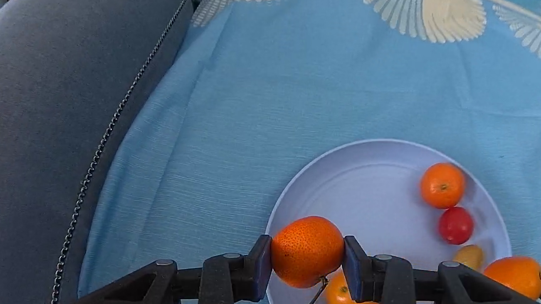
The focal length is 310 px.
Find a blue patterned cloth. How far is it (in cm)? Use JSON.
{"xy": [305, 54], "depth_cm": 32.0}
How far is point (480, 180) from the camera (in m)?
0.26
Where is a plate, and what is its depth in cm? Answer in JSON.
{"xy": [362, 185], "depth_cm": 24.4}
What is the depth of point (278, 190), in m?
0.25
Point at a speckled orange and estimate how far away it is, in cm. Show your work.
Position in the image: (309, 249)
Endpoints: (276, 273), (337, 228)
Apparent size = sqrt((337 - 276)^2 + (273 - 228)^2) = 76 px
Actual size: about 3.3 cm
Depth = focal length * actual size / apparent size = 310 * 3.3 / 76 = 13.5 cm
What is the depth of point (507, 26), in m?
0.38
